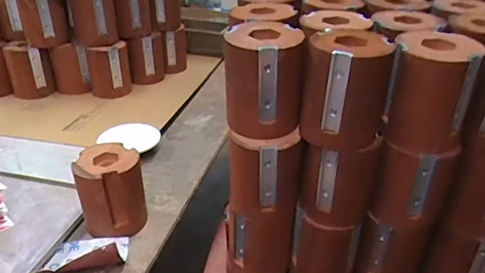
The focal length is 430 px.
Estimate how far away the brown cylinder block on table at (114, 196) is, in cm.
54.4
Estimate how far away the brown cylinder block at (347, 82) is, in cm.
43.1
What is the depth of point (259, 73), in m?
0.415
